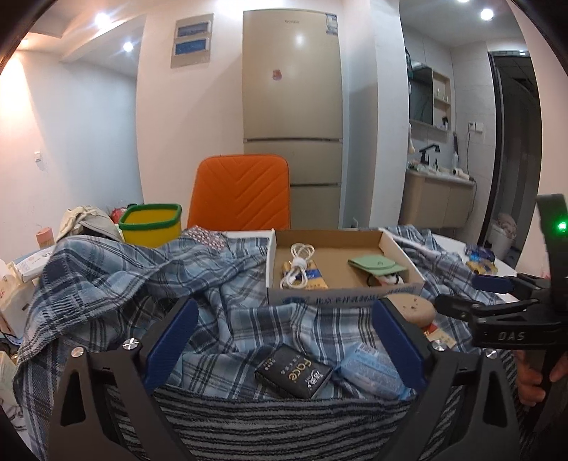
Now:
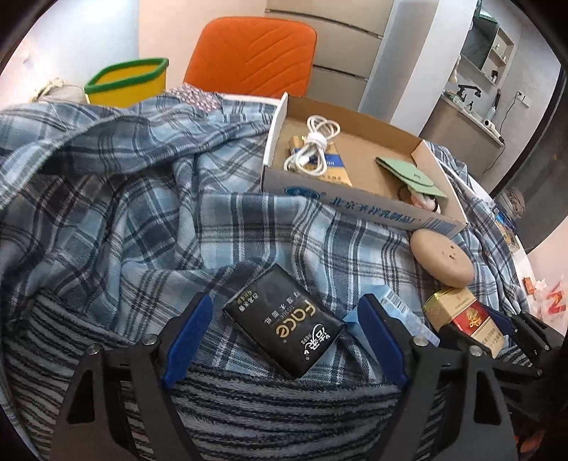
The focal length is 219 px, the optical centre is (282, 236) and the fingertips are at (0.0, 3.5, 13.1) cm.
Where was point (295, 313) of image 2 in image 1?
[299, 366]
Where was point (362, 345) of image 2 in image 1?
[351, 381]
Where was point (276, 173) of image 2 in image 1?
[276, 291]
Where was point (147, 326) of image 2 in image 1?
[204, 389]
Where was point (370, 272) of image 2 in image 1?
[351, 339]
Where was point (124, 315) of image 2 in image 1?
[186, 383]
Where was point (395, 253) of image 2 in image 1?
[369, 322]
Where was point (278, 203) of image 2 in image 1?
[279, 309]
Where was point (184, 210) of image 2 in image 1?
[221, 320]
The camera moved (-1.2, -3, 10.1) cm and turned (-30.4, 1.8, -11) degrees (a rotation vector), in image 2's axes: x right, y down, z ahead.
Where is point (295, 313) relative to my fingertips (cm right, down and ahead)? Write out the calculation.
Match in image 1: (299, 366)
Lens distortion: too large to triangulate
Depth ≈ 12.5 cm
Right of the camera ≈ 0.7 cm
Down from the camera ≈ 4.6 cm
From the fingertips = (right, down, depth) - fingertips = (0.7, 4.6, 12.5) - (0.0, 3.5, 13.1) = (0.7, 1.1, -0.6) cm
Between the fingers? yes
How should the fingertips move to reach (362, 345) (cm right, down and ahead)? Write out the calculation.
Match in image 1: (351, 381)
Lens distortion: too large to triangulate
Depth ≈ 13.2 cm
Right of the camera ≈ 5.6 cm
Down from the camera ≈ 7.6 cm
From the fingertips = (right, down, depth) - fingertips = (5.6, 7.6, 13.2) - (0.0, 3.5, 13.1) = (5.6, 4.1, 0.1) cm
Between the fingers? no
